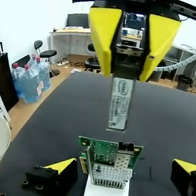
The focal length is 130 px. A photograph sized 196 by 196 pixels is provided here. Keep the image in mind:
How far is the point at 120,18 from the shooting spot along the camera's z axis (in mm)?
95

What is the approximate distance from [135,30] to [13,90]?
231.0cm

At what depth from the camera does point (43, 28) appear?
7.028 feet

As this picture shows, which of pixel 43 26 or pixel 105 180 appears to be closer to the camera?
pixel 105 180

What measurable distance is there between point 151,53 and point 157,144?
0.27 m

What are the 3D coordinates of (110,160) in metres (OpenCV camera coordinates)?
(0.012, 0.074, 0.141)

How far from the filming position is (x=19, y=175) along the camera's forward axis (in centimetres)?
21.2

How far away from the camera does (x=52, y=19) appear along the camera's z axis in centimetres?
224.6

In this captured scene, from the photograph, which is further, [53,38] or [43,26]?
[53,38]

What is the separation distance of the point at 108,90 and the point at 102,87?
0.087 ft

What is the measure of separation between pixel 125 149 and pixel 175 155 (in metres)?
0.23

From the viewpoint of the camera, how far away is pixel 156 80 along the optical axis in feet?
7.30

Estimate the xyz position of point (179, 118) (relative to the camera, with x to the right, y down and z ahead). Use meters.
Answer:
(0.262, 0.061, 0.360)

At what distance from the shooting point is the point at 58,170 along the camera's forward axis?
0.272 feet

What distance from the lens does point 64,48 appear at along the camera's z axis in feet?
9.82

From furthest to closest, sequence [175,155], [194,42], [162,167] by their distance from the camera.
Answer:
1. [194,42]
2. [175,155]
3. [162,167]

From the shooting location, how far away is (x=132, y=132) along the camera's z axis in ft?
1.04
